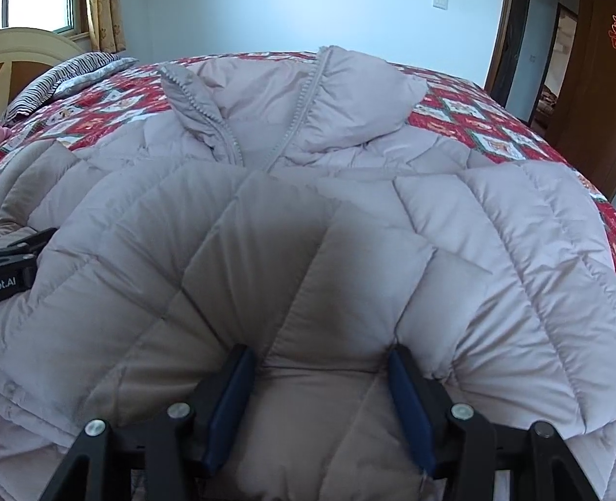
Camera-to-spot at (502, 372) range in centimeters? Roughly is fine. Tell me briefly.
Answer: The camera is 9 cm from the spot at (502, 372).
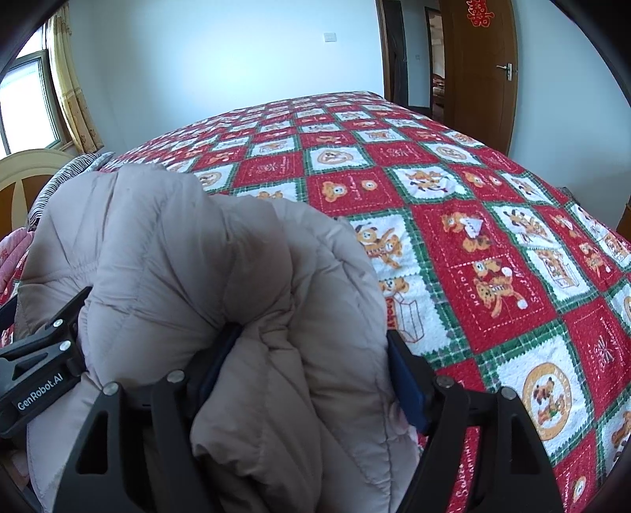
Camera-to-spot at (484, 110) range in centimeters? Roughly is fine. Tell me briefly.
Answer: The camera is 132 cm from the spot at (484, 110).
